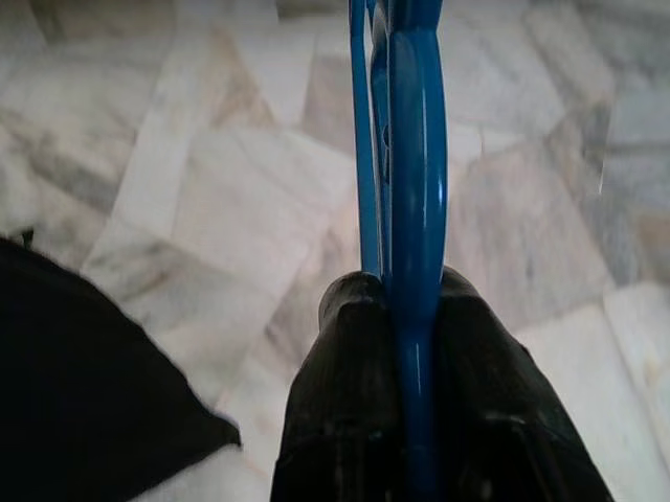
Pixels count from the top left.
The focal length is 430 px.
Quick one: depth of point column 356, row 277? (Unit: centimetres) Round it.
8
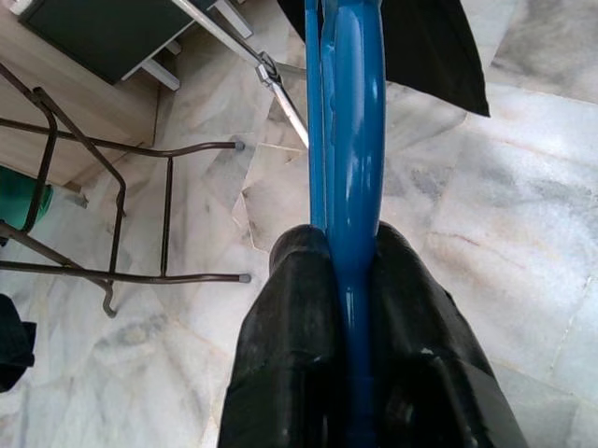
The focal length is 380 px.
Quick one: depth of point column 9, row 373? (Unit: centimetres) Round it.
61
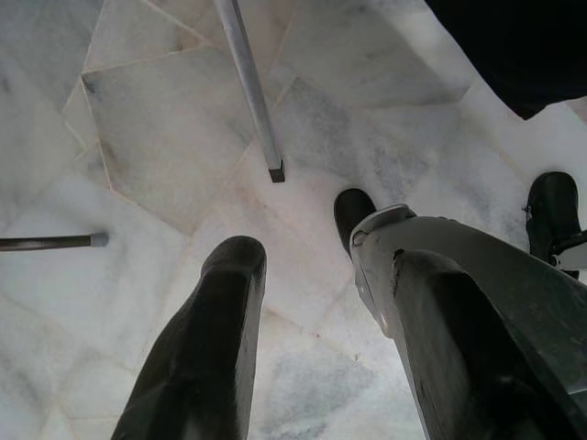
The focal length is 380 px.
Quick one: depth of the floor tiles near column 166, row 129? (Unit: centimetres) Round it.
64
